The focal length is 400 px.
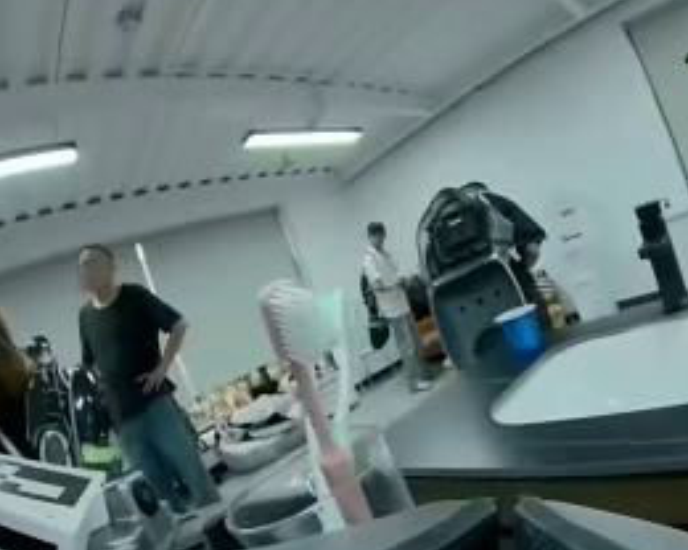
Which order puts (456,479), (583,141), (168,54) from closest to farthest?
1. (456,479)
2. (168,54)
3. (583,141)

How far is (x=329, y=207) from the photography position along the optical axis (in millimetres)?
5594

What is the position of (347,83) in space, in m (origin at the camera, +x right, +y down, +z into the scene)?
(-0.042, -1.706, 3.570)

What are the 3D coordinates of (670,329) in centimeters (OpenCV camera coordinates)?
(45.0, 7.4, 43.3)

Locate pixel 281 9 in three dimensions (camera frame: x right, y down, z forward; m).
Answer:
(-0.491, -1.655, 2.453)

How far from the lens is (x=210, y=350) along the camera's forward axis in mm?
4638

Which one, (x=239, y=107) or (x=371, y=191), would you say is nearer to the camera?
(x=239, y=107)

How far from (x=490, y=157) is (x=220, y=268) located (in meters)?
3.234

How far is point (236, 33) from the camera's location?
8.374ft

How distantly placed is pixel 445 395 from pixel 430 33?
3.322 meters

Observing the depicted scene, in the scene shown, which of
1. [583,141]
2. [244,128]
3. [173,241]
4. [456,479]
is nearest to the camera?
[456,479]

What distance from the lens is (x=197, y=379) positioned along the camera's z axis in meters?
4.506

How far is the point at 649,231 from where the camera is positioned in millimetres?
484

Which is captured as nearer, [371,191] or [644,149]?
[644,149]

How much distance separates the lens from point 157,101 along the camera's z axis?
2735mm

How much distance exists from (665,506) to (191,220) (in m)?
4.956

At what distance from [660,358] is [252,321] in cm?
481.5

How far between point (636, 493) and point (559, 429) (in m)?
0.119

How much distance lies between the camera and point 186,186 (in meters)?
4.609

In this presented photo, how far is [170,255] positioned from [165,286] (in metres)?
0.344

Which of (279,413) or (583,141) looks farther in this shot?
(279,413)

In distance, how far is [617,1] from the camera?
2.608 metres

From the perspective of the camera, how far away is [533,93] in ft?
11.240
